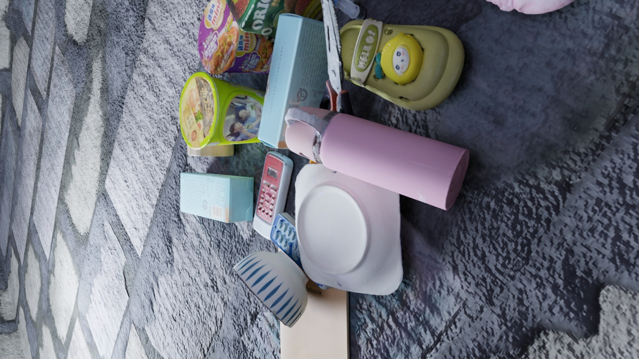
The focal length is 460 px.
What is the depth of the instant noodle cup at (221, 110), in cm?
69.7
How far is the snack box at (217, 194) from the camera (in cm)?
81.1
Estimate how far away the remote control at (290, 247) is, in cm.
64.6
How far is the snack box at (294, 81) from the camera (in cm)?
61.9
